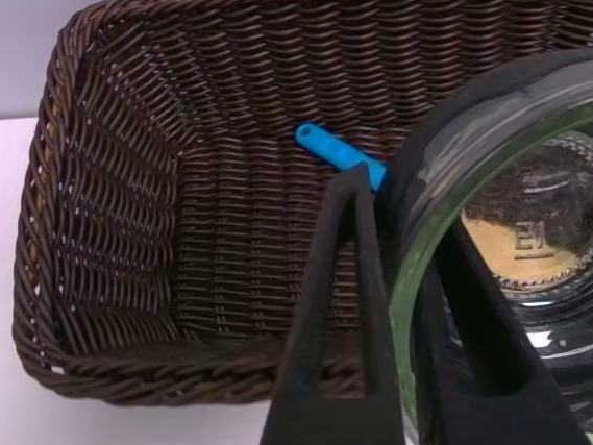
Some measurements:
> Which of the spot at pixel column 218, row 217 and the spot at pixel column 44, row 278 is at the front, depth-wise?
the spot at pixel column 44, row 278
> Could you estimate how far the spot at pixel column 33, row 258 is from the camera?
roughly 28.9 centimetres
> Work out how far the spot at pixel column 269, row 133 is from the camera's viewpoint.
roughly 40.5 centimetres
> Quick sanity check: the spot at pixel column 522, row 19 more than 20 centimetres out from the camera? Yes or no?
yes
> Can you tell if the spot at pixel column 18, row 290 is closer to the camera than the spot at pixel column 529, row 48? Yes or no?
yes
